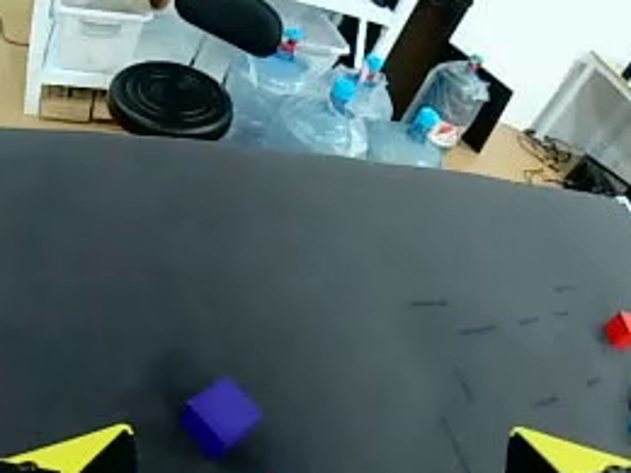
> In this picture, how far from the camera is the spot at pixel column 93, row 15 (meters)? Answer in JSON.
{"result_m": 1.23}
> When you look at this picture and think about how far things are from the camera, which would you say is nearer, the spot at pixel column 513, row 408 or the spot at pixel column 8, row 59? Answer in JSON.
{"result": "spot at pixel column 513, row 408"}
> what is distance of the spot at pixel column 200, row 314 to the camera
(Unit: meters) Answer in JSON.
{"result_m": 0.33}
> depth of the spot at pixel column 508, row 149
(Unit: meters) Answer in JSON.
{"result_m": 2.56}
> Compute the depth of the spot at pixel column 573, row 134 in camera coordinates. (Unit: meters) Answer in JSON.
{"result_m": 2.94}
> how far apart the spot at pixel column 573, row 134 and the spot at pixel column 484, row 49
(Unit: meters) Answer in JSON.
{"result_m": 1.03}
> Could you work out the distance between the spot at pixel column 8, row 59 and the spot at pixel column 200, row 314 (meters)? Answer in JSON.
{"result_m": 1.74}
